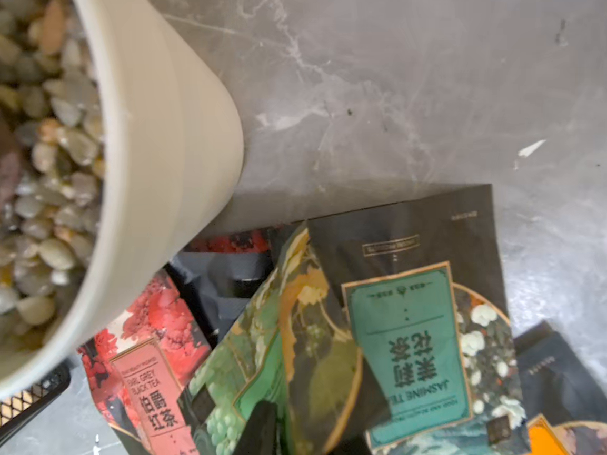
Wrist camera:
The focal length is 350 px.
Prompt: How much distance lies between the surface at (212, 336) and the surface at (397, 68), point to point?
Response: approximately 107 millimeters

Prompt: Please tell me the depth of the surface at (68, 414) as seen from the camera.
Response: approximately 168 millimeters

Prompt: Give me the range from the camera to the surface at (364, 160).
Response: approximately 126 millimeters

